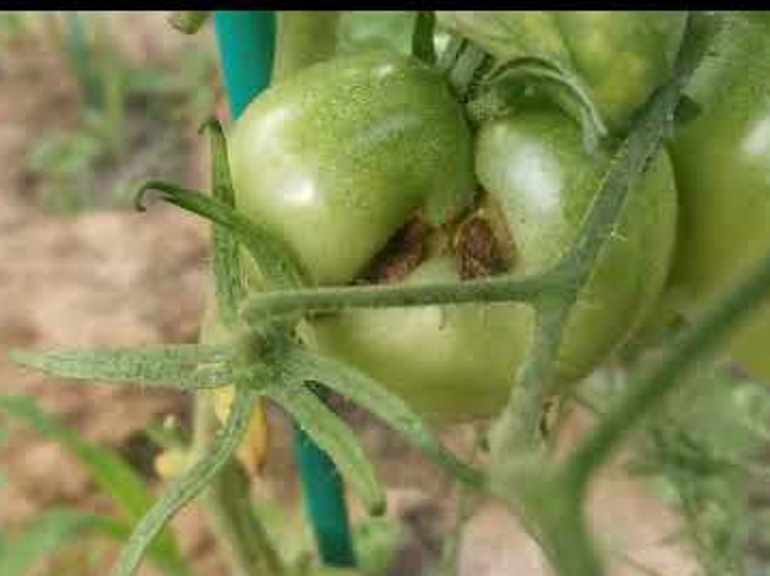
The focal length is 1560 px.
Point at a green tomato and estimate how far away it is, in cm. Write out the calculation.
Pixel: (540, 237)
Opposite edges: (390, 387), (665, 155)
Size in the image = √((665 − 390)² + (387 − 155)²) = 360 px
Physical size ≈ 6.2 cm
Distance = focal length × physical size / size in the image = 1560 × 6.2 / 360 = 26.9 cm
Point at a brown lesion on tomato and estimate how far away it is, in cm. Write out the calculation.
Pixel: (401, 254)
Opposite edges: (373, 282), (429, 224)
Size in the image = √((429 − 373)² + (282 − 224)²) = 81 px
Physical size ≈ 1.4 cm
Distance = focal length × physical size / size in the image = 1560 × 1.4 / 81 = 27.0 cm
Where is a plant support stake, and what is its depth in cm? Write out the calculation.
Pixel: (241, 89)
Opposite edges: (237, 11), (336, 566)
Size in the image = √((336 − 237)² + (566 − 11)²) = 564 px
Physical size ≈ 12.6 cm
Distance = focal length × physical size / size in the image = 1560 × 12.6 / 564 = 34.9 cm
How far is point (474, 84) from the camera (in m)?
0.279
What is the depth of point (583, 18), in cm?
25.0
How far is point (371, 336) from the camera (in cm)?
27.1
